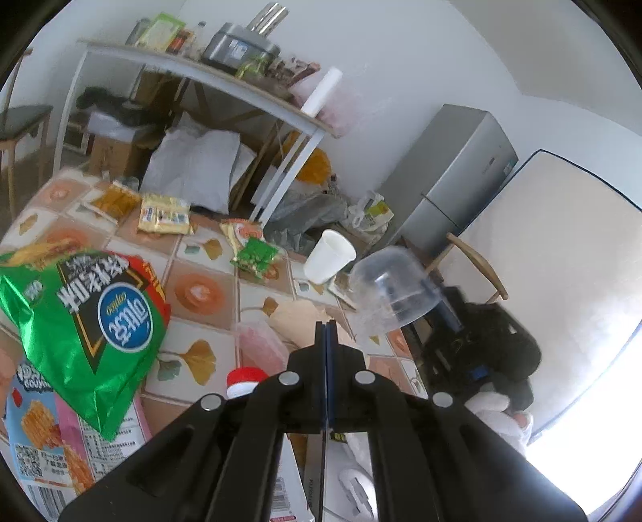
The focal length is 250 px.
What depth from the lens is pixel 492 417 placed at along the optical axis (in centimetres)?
14.2

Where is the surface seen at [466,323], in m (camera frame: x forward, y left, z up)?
(0.177, -0.121, -0.044)

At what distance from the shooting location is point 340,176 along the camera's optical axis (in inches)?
80.48

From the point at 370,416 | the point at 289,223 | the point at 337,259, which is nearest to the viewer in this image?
the point at 370,416

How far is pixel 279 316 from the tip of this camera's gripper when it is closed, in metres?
0.176

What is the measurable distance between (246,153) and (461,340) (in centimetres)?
136.1

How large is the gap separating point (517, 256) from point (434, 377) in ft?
5.026

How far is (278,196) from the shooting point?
2.734 ft

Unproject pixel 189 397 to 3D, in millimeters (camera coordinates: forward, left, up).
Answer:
(180, 119, -115)

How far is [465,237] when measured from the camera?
1633 millimetres

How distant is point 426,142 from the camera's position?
1.748m

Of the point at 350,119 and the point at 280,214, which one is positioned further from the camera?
the point at 280,214

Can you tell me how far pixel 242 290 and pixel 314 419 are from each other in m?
0.290

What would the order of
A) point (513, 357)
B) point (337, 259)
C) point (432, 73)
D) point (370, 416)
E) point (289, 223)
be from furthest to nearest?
1. point (432, 73)
2. point (289, 223)
3. point (337, 259)
4. point (513, 357)
5. point (370, 416)

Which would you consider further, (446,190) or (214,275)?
(446,190)

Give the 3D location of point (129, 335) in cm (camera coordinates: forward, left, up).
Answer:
(15.1, 15.5, -5.2)

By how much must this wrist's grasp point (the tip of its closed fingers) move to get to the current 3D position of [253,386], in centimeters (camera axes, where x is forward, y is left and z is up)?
(5.2, 5.6, -6.1)

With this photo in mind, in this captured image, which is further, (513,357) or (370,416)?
(513,357)

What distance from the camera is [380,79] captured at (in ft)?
5.127

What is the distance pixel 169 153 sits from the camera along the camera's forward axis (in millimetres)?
918

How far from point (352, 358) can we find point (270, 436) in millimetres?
51

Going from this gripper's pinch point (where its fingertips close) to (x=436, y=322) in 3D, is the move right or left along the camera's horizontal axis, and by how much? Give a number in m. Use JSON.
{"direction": "right", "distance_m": 0.099}

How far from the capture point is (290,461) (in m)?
0.140

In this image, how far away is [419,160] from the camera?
1774 millimetres

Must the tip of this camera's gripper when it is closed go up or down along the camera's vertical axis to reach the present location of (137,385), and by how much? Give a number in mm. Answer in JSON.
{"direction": "down", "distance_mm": 57}

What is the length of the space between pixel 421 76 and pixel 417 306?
7.709 ft

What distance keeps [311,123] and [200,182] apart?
77.1cm
